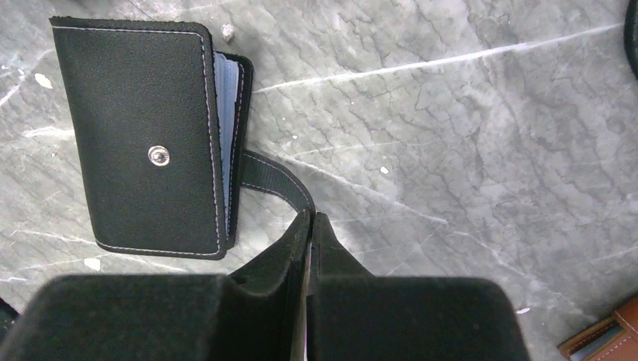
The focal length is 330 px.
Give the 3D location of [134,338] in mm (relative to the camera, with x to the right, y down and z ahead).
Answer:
(-17, 15, 29)

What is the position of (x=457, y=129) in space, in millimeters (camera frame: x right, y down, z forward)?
(64, -24, 158)

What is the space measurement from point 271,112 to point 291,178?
0.04 metres

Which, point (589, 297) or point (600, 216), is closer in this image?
point (600, 216)

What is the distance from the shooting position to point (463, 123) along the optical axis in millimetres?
157

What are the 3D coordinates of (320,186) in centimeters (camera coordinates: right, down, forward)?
(-0.2, 0.4, 17.2)

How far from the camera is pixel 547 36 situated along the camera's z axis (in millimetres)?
142

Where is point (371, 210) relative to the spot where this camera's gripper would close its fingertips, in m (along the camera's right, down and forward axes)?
(0.031, -0.001, 0.027)

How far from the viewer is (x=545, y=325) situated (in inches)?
7.99

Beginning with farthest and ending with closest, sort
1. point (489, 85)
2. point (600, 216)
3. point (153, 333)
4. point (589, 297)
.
1. point (589, 297)
2. point (600, 216)
3. point (489, 85)
4. point (153, 333)

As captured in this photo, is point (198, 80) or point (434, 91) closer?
point (198, 80)

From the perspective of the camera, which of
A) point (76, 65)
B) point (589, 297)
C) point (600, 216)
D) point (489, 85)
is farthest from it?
point (589, 297)

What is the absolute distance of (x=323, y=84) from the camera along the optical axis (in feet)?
0.50

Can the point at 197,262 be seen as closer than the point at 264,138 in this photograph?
No

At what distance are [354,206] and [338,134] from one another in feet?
0.13

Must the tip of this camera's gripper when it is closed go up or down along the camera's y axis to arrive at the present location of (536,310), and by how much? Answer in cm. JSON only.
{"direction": "down", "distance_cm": 6.2}

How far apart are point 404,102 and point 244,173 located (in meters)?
0.09

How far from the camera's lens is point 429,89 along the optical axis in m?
0.15

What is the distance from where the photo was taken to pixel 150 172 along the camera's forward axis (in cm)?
14.2

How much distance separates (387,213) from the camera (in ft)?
0.58

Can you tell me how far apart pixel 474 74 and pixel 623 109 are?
74 millimetres

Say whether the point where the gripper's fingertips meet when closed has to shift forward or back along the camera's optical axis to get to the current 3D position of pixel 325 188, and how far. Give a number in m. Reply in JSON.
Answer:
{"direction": "forward", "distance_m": 0.023}

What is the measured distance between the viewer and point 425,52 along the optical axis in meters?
0.15

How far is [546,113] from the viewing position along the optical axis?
6.06 inches

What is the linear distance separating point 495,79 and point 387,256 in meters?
0.11

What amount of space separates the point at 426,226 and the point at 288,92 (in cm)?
10.2

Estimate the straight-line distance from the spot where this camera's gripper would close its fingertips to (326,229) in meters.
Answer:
0.03
